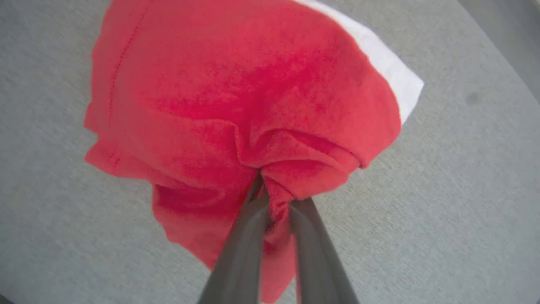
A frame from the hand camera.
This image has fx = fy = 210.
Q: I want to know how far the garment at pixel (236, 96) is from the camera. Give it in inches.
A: 4.5 inches
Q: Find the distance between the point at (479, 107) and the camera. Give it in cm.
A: 19.5 centimetres
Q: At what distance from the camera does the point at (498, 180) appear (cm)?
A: 19.8 centimetres
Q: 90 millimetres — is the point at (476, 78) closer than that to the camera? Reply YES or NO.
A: NO
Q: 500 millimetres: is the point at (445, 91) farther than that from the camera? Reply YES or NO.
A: NO
